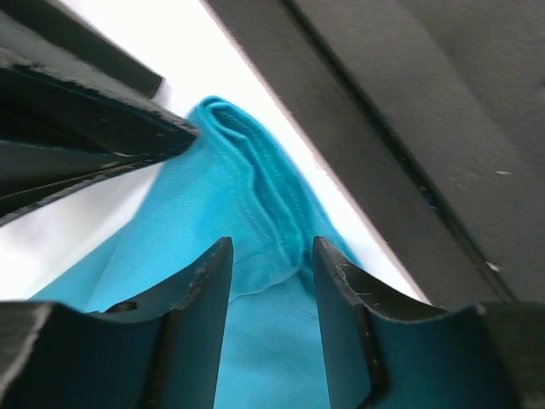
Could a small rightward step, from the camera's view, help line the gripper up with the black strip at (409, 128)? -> yes
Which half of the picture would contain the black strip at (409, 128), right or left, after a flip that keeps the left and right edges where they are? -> right
